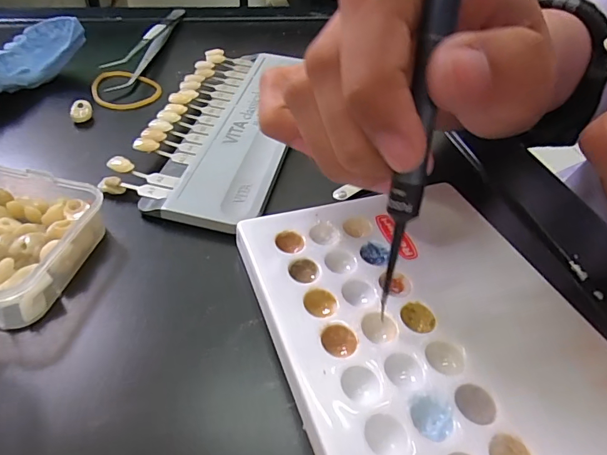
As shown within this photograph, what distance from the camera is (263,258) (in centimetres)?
14.7

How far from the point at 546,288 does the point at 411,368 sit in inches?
2.31

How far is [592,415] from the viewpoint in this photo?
0.121 m

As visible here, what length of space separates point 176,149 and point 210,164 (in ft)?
0.069

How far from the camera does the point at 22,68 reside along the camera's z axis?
22.5 centimetres

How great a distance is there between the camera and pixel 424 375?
124mm

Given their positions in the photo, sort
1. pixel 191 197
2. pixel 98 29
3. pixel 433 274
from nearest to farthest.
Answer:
pixel 433 274 < pixel 191 197 < pixel 98 29

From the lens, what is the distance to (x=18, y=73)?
0.732ft

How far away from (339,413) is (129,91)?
21.5 centimetres

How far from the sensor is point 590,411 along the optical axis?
0.122m

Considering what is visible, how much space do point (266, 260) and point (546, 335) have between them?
88 mm

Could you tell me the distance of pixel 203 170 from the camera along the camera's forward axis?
18.6 centimetres

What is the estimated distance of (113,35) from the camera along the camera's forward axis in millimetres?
324

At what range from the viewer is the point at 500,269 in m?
0.153

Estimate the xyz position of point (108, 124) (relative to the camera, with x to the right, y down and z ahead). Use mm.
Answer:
(-106, -56, 226)

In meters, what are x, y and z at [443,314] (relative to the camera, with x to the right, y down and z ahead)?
(0.043, 0.027, 0.139)

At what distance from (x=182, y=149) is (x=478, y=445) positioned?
0.160 metres

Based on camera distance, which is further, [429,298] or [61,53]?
[61,53]

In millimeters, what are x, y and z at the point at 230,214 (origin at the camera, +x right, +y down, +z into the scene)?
(-29, -5, 171)

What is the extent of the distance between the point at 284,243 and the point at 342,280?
2.6 cm

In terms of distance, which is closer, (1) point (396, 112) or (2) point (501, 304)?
(1) point (396, 112)

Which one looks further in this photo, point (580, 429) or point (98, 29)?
point (98, 29)

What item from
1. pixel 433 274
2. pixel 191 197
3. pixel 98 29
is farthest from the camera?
pixel 98 29
